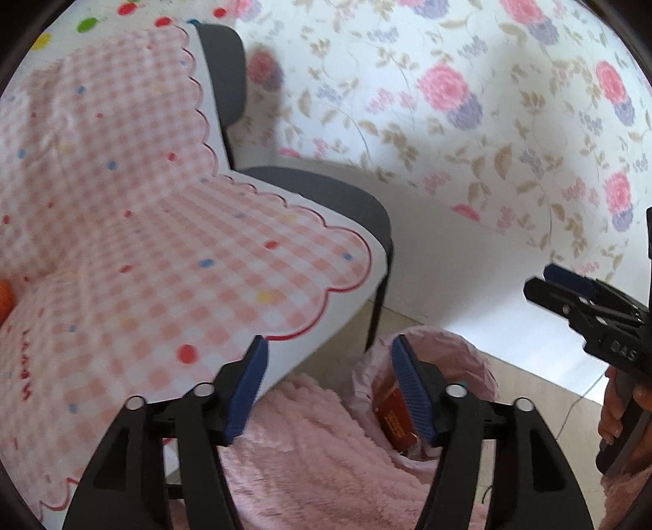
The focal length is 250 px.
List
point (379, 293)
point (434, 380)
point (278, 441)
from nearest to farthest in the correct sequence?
point (434, 380)
point (278, 441)
point (379, 293)

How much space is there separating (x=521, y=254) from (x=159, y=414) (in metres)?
0.700

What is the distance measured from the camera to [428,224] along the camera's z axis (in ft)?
1.934

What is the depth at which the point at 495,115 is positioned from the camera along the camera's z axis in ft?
1.160

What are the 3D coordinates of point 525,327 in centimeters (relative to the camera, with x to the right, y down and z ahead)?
(61.1, 15.6, 59.3)

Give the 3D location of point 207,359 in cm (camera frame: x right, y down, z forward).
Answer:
(-9.0, 6.1, 16.6)

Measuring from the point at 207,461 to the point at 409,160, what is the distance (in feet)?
1.997

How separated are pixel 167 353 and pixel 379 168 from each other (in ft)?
1.893

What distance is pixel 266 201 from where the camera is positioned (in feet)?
1.111

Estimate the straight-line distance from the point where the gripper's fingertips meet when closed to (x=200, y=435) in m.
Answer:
0.086

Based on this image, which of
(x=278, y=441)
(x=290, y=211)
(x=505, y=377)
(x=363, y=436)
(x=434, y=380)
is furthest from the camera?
(x=505, y=377)

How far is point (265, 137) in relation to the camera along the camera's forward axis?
0.655 metres

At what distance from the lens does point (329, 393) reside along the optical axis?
0.253 metres

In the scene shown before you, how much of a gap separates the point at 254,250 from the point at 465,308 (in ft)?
2.157

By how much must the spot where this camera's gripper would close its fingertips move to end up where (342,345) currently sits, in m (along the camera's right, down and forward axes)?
(0.043, 0.163, 0.590)

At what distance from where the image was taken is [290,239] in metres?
0.276

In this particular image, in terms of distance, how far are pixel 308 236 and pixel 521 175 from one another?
491 millimetres

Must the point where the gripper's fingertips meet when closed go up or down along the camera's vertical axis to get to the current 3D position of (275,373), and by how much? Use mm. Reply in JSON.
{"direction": "down", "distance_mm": 42}

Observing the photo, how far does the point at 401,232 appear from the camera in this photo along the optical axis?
64.3cm

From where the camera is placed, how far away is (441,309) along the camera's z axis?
2.382 ft

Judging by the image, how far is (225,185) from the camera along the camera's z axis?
1.266ft

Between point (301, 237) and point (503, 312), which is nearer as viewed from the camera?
point (301, 237)

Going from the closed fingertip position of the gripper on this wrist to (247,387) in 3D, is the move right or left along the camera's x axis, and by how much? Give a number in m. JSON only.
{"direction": "left", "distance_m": 0.030}

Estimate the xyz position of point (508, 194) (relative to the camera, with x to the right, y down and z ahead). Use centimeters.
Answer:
(40.5, -18.7, 43.7)

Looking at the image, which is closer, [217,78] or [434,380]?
[434,380]

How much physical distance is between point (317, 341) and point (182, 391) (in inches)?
4.75
